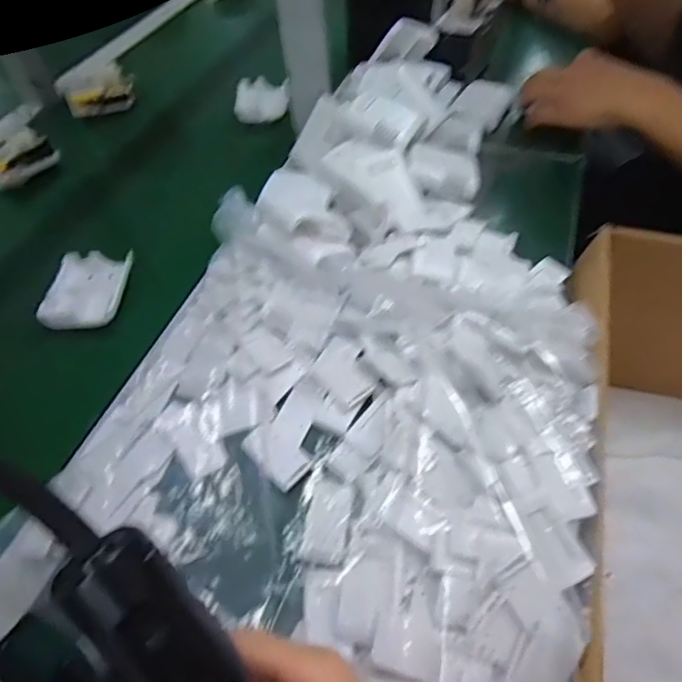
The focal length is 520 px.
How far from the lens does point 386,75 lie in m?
0.621

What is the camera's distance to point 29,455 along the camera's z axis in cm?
68.2

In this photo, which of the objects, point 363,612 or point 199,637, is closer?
point 199,637

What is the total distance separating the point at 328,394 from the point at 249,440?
0.072m

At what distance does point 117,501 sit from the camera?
35.5 cm

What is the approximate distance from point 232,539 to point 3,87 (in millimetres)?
893

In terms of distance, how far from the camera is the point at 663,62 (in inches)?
26.63

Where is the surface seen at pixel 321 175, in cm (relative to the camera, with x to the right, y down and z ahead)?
(-2.1, -18.5, 57.7)

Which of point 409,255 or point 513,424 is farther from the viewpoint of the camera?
point 409,255

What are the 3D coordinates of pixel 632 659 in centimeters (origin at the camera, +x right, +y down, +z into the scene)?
(25.4, 27.8, 45.2)

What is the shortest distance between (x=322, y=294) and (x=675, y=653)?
17.40 inches

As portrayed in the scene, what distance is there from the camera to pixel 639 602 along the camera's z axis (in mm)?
480

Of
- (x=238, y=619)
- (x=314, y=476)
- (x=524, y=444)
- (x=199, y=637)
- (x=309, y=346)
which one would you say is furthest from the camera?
(x=309, y=346)

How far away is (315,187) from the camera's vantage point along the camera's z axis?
1.852 feet

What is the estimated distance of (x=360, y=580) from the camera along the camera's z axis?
320 millimetres

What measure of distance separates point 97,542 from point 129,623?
0.095 ft

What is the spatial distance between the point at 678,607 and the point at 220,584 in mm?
428

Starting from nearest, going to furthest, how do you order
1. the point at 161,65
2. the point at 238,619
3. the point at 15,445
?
the point at 238,619 < the point at 15,445 < the point at 161,65

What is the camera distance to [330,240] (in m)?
0.478

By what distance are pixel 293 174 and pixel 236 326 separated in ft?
0.737

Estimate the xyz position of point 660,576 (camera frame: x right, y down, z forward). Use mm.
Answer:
(304, 224, 493)

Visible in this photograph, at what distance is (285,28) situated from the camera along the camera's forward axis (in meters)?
0.579

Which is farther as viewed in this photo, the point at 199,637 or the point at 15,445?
the point at 15,445
